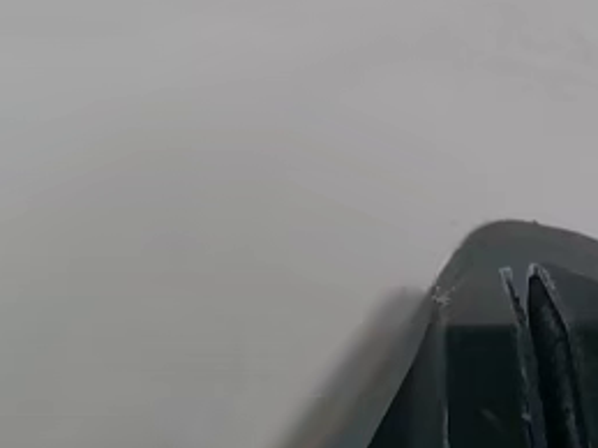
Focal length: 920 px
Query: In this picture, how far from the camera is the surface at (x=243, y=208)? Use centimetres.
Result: That's 22.5 centimetres.
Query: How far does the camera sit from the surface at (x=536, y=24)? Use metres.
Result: 0.271 metres from the camera.
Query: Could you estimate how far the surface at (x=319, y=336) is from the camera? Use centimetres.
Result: Close to 20.1 centimetres.
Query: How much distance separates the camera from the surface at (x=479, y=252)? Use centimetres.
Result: That's 20.8 centimetres.
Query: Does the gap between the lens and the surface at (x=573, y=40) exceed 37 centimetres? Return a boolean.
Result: false
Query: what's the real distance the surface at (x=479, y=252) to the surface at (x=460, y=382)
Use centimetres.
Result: My estimate is 14.1 centimetres.
